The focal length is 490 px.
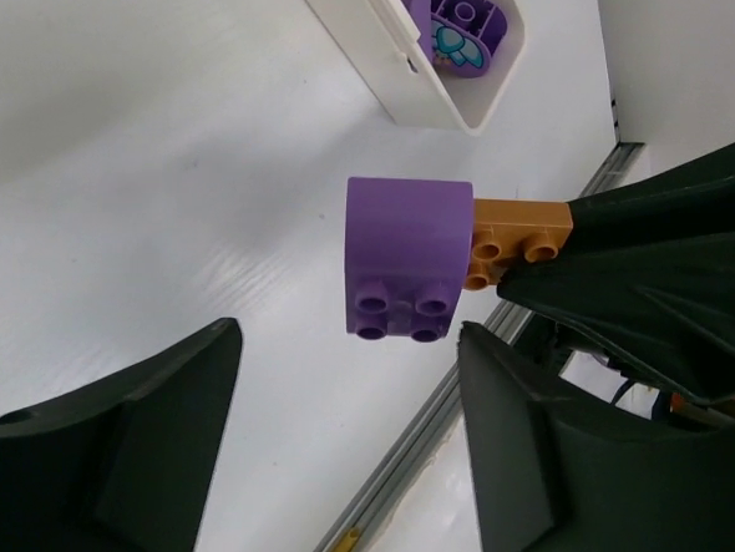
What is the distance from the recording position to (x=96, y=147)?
21.3 centimetres

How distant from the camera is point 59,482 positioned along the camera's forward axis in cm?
6.4

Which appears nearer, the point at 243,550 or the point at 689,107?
the point at 243,550

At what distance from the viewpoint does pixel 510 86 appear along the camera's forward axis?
426mm

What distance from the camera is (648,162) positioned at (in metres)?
0.662

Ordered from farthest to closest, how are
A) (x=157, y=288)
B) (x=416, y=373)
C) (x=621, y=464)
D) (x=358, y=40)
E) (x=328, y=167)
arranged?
(x=416, y=373)
(x=328, y=167)
(x=358, y=40)
(x=157, y=288)
(x=621, y=464)

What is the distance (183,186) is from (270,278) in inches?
2.88

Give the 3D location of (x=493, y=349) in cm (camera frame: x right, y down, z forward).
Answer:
(2.9, 1.7, 11.4)

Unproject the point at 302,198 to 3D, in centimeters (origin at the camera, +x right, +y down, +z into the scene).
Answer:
(-3.9, -4.6, 29.3)

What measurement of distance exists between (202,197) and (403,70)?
0.134 metres

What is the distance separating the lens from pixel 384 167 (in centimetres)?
33.6

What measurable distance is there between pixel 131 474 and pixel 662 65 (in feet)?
2.248

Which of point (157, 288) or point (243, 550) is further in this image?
point (243, 550)

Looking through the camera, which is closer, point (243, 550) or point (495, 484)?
point (495, 484)

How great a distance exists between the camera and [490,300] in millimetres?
459

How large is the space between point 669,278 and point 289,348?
22.0 cm

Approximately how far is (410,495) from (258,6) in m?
0.372

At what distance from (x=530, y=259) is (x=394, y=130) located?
218 millimetres

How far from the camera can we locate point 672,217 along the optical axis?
0.466ft

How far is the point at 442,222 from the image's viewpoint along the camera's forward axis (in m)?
0.122

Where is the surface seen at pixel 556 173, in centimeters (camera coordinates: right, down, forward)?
(19.6, -10.6, 51.0)

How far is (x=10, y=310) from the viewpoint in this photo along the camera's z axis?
0.200 m

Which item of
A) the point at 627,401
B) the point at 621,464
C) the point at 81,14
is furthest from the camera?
the point at 627,401
